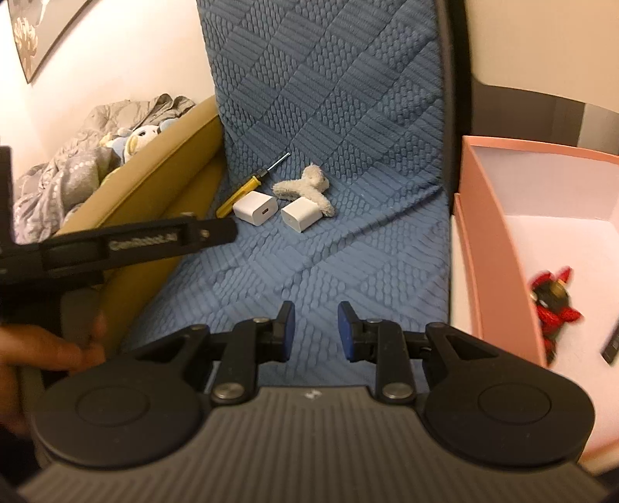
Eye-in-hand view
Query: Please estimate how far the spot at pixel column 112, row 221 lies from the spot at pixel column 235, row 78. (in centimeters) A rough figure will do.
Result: 27 centimeters
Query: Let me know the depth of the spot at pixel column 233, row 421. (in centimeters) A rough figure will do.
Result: 5 centimeters
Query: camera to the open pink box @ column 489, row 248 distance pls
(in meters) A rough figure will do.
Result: 0.21 meters
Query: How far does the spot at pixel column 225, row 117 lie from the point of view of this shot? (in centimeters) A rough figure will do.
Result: 42 centimeters
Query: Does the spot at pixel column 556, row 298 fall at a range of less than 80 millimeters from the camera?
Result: nope
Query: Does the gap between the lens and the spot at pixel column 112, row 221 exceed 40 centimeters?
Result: nope
